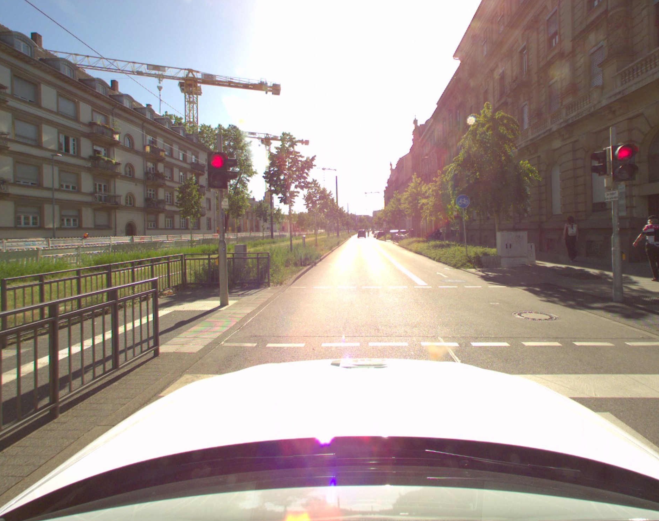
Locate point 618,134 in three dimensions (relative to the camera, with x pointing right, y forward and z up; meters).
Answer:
(11.59, 12.45, 4.97)

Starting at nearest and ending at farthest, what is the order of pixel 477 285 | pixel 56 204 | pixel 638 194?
pixel 477 285 < pixel 638 194 < pixel 56 204

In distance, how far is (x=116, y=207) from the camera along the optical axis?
35.5 m

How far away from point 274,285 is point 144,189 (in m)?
37.5

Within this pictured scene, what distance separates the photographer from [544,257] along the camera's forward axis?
15.5 metres

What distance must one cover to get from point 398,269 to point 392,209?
42.0 meters

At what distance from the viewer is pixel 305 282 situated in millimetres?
10493

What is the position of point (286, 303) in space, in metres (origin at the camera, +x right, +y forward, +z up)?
(-0.90, 7.56, -0.89)

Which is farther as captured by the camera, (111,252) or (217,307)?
(111,252)

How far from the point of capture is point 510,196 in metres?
13.7

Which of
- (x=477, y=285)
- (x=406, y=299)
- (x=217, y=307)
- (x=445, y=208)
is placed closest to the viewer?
(x=217, y=307)

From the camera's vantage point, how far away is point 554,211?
18.0 metres

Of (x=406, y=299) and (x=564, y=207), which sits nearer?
(x=406, y=299)

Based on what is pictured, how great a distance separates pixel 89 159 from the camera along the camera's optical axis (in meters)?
32.7

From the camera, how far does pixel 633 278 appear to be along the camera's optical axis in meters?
8.95

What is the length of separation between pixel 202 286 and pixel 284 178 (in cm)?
777

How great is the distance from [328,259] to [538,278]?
11.1 meters

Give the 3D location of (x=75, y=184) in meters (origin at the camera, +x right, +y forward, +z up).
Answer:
(-22.42, 31.59, 6.72)

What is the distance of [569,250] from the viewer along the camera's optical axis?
13.6 meters

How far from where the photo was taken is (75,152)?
1238 inches

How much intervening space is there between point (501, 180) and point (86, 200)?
35.1 metres

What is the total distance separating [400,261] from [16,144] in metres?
29.2

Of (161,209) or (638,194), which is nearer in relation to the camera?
(638,194)
